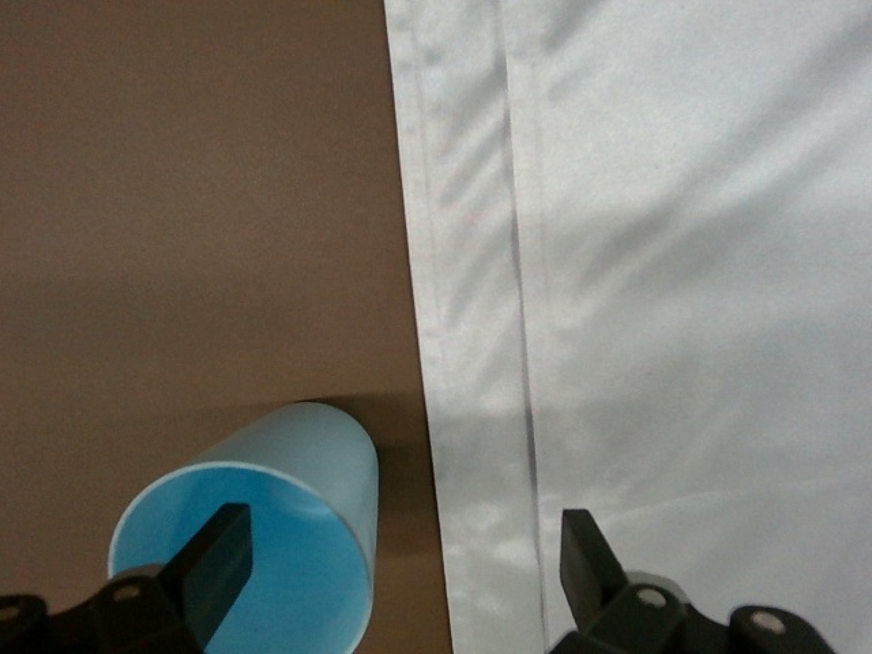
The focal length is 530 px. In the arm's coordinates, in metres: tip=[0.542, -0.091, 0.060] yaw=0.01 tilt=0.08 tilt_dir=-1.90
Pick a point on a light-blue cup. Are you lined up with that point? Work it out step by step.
Light-blue cup: pixel (301, 466)
Where the gripper would land: (420, 451)
Offset right in the picture ≈ -0.029 m
Offset up in the picture ≈ 0.025 m (measured in the arm's xy plane; from this camera angle, the point appears below the landing spot)
Picture right, in the arm's axes = (cos(yaw), sin(yaw)) = (cos(0.01), sin(0.01)) = (1.000, 0.010)
Picture up, in the arm's axes = (-sin(yaw), cos(yaw)) = (-0.010, 1.000)
Move = offset right × picture right + offset up × picture up = -0.029 × (1.000, 0.010) + 0.025 × (-0.010, 1.000) = (-0.029, 0.025) m
Goal = tip + move = (0.542, -0.091) + (-0.029, 0.025) = (0.513, -0.066) m
Length of the move = √((-0.029)² + 0.025²) = 0.038 m
Lined up (within 0.02 m)? 0.038 ≥ 0.02, so no
